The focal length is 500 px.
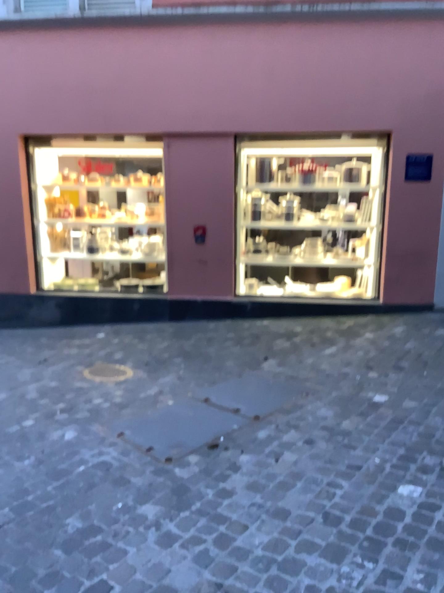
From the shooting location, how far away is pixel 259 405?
3385mm

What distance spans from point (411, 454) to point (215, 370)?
197cm

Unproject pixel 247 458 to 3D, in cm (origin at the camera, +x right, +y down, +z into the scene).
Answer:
(14, 89, 263)

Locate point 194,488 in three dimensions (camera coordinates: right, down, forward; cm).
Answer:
(-13, 95, 237)

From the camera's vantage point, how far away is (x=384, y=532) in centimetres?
193

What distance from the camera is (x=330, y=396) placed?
3455 mm

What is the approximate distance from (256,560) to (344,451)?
3.18ft

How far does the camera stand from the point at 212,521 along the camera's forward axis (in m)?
2.09

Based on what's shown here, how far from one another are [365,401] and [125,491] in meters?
1.73

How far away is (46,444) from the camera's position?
9.62 ft

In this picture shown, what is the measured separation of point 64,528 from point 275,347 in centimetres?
298

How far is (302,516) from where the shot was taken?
81.8 inches

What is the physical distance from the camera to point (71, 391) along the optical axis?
386 cm

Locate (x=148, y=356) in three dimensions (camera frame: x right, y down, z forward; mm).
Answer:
(-702, 640, 4766)

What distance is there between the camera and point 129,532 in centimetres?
205

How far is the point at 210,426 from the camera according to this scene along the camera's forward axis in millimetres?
3094
